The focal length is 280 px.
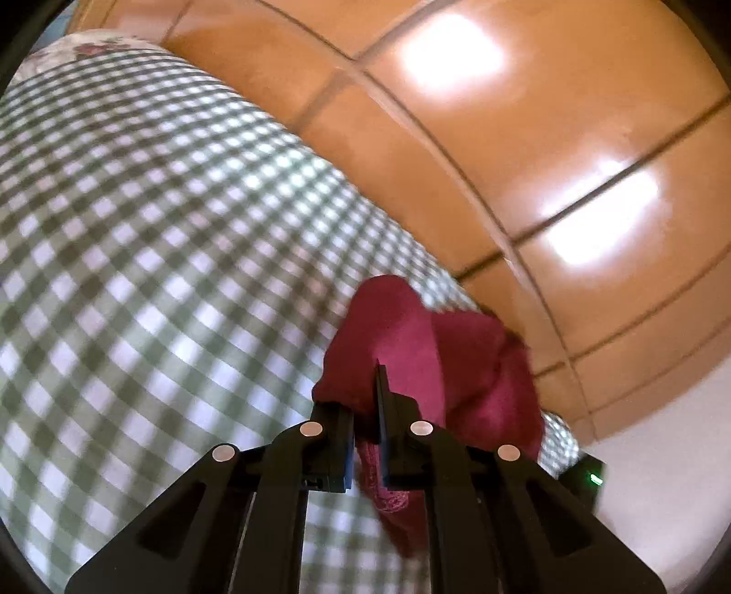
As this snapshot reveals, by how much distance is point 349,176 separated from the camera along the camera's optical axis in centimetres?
44.4

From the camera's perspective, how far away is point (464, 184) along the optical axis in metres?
0.411

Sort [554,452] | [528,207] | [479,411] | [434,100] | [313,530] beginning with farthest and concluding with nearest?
[554,452]
[528,207]
[434,100]
[479,411]
[313,530]

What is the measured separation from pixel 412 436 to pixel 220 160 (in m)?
0.295

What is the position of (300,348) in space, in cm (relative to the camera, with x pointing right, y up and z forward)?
(-5.0, -3.3, 21.4)

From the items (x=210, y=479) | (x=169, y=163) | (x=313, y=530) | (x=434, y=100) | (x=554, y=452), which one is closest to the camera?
(x=210, y=479)

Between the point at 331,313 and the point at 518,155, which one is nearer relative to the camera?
the point at 331,313

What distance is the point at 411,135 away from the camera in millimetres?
381

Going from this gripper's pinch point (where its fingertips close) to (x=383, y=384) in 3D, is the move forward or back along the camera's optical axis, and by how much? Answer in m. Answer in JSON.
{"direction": "back", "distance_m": 0.031}

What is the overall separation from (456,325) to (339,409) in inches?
11.24

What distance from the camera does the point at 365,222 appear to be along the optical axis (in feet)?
1.231

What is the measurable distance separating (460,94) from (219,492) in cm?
48.1

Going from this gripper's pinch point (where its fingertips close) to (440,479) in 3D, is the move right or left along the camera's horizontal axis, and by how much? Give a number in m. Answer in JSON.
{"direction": "right", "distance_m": 0.017}

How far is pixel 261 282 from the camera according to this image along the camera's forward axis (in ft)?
0.705

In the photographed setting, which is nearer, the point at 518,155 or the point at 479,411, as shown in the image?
the point at 479,411

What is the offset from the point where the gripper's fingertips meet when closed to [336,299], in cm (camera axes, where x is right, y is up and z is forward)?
(-2.7, 4.1, 14.1)

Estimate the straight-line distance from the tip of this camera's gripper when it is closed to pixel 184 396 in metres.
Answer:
0.104

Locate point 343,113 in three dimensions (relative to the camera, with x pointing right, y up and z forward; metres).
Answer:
(-0.034, 0.308, 0.377)

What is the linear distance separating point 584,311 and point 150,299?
0.695m

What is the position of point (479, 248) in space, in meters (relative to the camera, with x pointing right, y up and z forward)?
(0.204, 0.103, 0.472)

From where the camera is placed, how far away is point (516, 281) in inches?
19.30

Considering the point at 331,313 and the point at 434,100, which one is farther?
the point at 434,100

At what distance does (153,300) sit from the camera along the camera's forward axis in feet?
0.464

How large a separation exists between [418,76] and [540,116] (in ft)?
0.643

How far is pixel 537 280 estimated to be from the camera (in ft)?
1.558

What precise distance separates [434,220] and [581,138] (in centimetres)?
30.8

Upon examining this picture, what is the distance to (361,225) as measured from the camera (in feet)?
1.205
